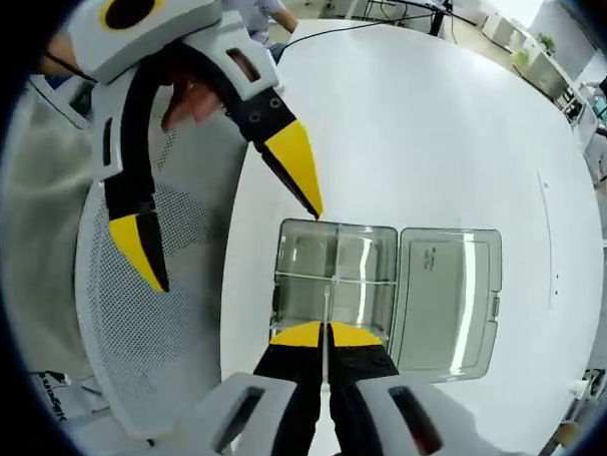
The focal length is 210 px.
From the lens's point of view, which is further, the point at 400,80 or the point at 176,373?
the point at 400,80

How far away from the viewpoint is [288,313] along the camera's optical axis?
0.228 m

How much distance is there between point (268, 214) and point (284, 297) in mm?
102

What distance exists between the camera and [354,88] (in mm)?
297

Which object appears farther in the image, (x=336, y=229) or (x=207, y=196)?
(x=207, y=196)

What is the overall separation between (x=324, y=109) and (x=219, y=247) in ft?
0.844

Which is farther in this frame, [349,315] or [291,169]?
[349,315]

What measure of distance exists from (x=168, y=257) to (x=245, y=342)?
141mm

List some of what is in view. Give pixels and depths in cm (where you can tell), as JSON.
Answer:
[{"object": "thin clear divider", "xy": [327, 303]}, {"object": "clear plastic compartment box", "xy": [337, 280]}, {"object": "round white counter", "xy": [432, 134], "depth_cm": 26.3}]

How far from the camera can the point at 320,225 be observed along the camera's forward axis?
8.33 inches

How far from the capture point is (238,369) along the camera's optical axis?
0.220m

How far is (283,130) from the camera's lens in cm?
8.8

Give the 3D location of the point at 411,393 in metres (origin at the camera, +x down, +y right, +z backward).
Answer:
(0.052, 0.032, -0.044)

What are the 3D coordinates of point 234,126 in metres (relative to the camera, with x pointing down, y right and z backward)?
(-0.149, -0.103, -0.275)

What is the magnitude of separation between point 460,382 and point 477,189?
291 mm

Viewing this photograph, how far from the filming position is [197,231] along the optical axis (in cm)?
25.5

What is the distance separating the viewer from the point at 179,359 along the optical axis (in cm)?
20.8

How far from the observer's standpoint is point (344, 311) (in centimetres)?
22.2
